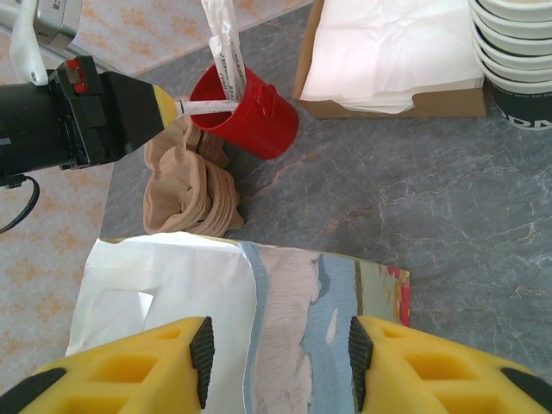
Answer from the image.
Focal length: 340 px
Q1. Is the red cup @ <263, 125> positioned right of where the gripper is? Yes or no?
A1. no

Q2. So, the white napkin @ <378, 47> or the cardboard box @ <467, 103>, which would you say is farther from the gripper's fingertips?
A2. the white napkin

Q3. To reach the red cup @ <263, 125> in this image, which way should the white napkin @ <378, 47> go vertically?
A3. down

